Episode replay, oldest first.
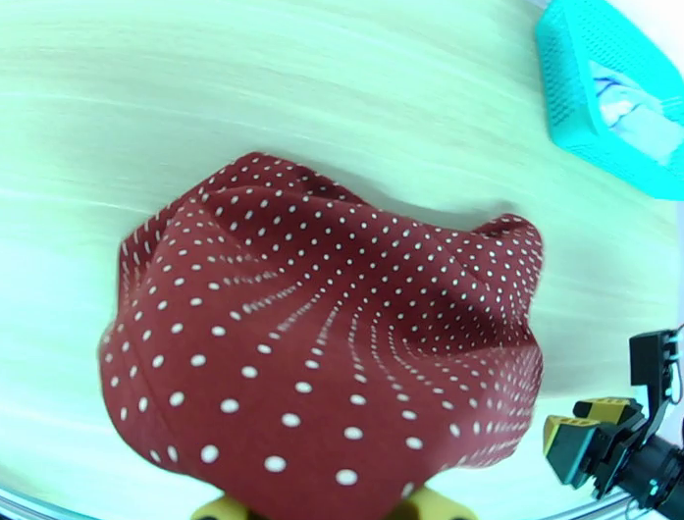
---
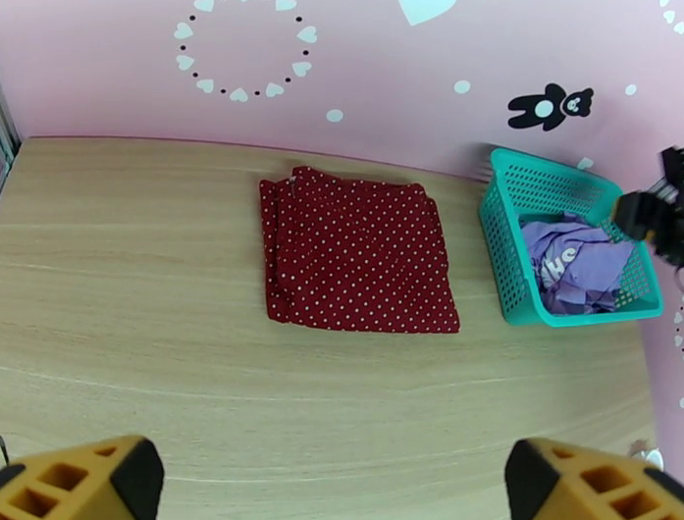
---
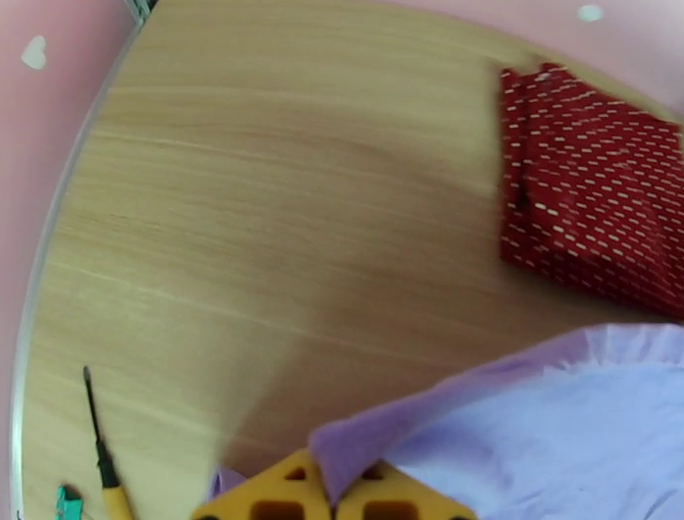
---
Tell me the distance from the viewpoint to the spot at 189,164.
0.325 meters
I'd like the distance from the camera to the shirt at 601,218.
0.275 meters
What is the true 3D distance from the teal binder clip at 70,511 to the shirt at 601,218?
0.524 meters
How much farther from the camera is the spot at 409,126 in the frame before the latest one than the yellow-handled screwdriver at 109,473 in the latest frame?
0.284 meters
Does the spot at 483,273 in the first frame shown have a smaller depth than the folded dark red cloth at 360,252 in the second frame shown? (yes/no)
yes
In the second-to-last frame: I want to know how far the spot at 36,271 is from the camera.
0.383 meters
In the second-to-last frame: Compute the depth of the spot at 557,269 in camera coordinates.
0.586 meters
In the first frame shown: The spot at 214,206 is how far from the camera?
0.283 meters
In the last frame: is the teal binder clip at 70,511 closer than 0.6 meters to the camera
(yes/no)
yes
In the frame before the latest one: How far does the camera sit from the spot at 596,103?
0.492 meters
